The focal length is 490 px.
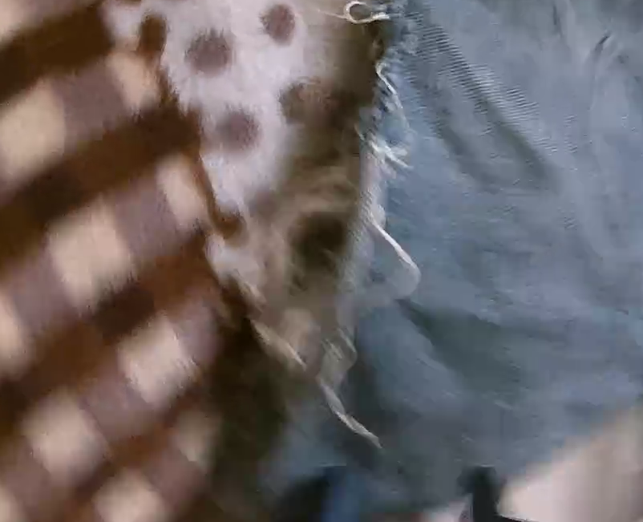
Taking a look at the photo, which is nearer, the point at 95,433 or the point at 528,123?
the point at 95,433

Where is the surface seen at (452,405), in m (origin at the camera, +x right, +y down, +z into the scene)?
(0.044, 0.048, 0.158)

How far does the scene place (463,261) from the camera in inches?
6.10

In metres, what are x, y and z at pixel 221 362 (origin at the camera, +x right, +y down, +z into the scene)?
(-0.026, 0.026, 0.125)

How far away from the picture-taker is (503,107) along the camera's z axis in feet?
0.503

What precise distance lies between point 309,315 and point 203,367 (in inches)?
1.21

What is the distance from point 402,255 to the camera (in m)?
0.144

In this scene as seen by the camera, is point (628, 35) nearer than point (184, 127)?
No

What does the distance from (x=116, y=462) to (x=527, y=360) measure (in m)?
0.149

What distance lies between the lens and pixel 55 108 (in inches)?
3.65

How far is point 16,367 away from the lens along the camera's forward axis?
0.308 ft

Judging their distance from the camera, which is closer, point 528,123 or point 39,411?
point 39,411

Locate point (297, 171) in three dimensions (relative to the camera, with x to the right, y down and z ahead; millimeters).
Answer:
(-7, -24, 131)

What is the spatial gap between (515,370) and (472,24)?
0.127 m

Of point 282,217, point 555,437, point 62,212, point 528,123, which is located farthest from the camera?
point 555,437

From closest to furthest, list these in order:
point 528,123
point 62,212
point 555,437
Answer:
point 62,212
point 528,123
point 555,437

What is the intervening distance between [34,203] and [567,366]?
0.664ft

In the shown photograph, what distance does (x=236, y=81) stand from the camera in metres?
0.117

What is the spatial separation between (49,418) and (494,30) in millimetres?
172

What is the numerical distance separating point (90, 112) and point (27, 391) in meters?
0.062

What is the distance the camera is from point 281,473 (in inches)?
4.95

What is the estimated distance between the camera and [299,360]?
127 millimetres

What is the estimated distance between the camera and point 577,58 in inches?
6.69
